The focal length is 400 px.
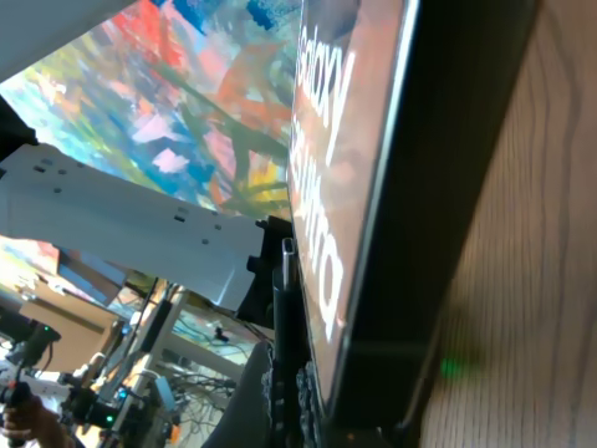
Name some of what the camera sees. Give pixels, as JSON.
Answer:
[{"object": "phone", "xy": [381, 176]}]

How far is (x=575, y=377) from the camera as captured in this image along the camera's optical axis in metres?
0.251

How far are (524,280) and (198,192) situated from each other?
3.880 ft

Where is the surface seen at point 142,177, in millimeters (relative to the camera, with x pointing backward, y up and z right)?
(-1391, 164, -550)

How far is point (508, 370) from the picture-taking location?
0.948 feet

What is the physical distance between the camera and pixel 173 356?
1779 millimetres

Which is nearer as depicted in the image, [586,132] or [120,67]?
[586,132]

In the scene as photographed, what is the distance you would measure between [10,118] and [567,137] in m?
0.444

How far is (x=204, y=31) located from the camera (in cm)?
83.8

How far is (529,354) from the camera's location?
0.925 feet

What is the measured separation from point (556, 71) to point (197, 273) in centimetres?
39.0

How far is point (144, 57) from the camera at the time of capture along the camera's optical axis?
941 mm

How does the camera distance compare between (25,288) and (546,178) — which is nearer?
(546,178)

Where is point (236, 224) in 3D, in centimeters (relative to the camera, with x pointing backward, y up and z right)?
(-32.5, 0.0, -5.0)

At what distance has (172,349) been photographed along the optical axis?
58.44 inches

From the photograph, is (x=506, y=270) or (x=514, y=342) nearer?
(x=514, y=342)

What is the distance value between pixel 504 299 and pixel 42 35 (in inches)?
13.89

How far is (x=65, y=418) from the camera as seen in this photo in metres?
1.174
